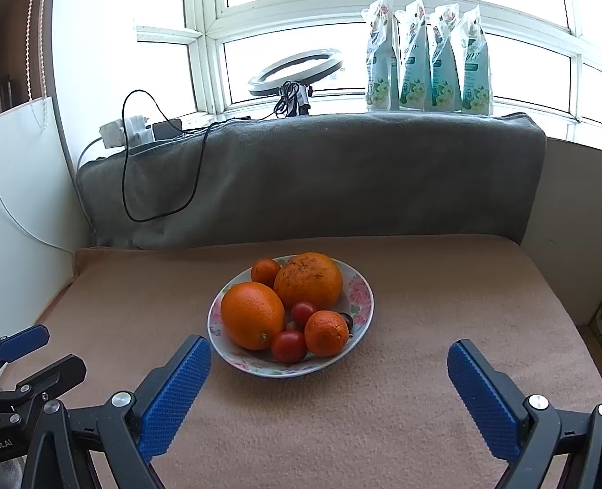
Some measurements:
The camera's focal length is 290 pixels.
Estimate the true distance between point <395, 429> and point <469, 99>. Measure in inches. 21.6 in
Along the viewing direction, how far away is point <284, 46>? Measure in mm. 947 mm
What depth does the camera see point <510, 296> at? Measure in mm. 278 mm
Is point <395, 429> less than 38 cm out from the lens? Yes
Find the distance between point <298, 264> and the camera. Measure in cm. 30.2 cm
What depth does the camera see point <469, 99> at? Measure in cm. 42.7 cm
